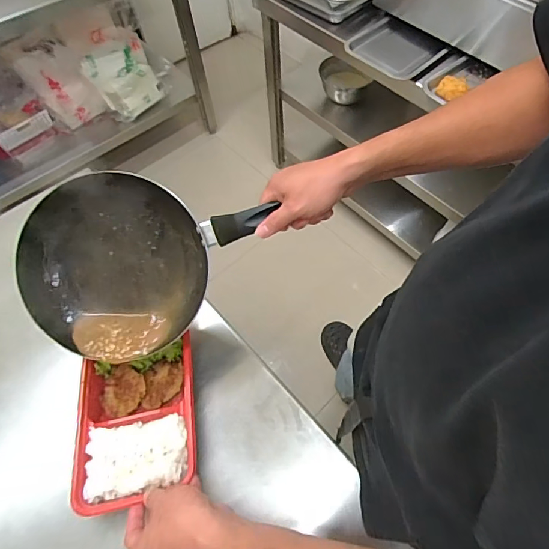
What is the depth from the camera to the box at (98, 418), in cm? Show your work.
Edge pixels: (189, 333), (77, 515)
Actual size across the view: about 27.1 cm
Apparent size = sqrt((189 - 77)^2 + (515 - 333)^2) = 214 px
Focal length: about 430 px
Depth = focal length * actual size / apparent size = 430 * 27.1 / 214 = 54.5 cm
